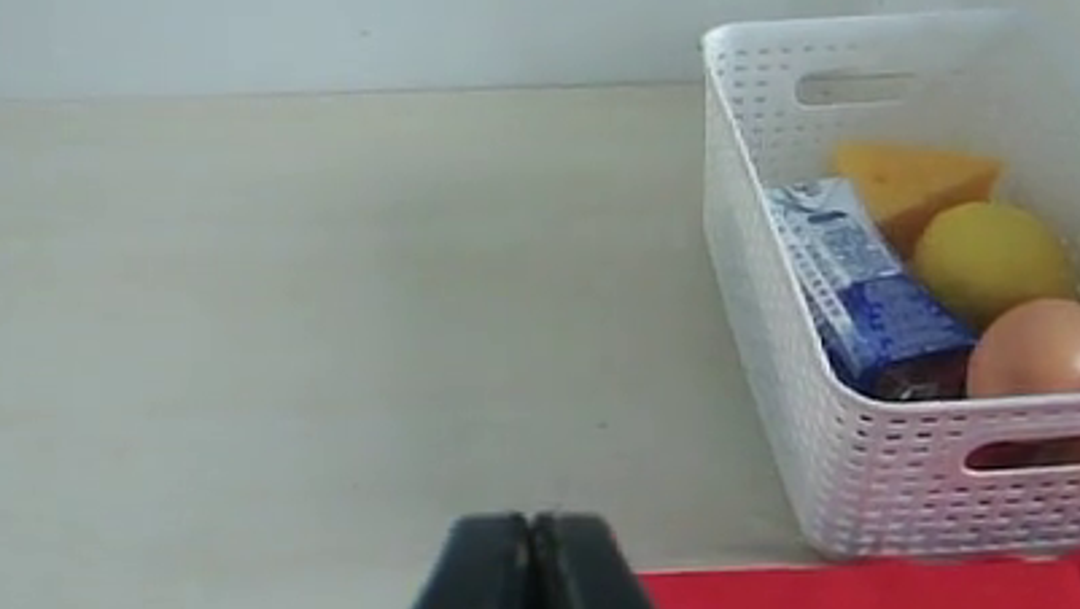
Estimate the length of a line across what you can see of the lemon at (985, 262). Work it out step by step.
True size ~ 5.0 cm
Opposite edges: (925, 283), (1057, 237)
Size in the image = sqrt((1057 - 925)**2 + (283 - 237)**2) = 140 px
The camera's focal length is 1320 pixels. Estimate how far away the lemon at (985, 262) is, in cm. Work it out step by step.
Distance from the camera = focal length * true size / size in the image = 1320 * 5.0 / 140 = 47.1 cm
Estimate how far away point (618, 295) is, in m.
0.549
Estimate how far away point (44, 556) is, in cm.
45.0
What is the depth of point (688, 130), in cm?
63.6
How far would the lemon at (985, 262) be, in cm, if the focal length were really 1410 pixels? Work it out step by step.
Distance from the camera = focal length * true size / size in the image = 1410 * 5.0 / 140 = 50.4 cm
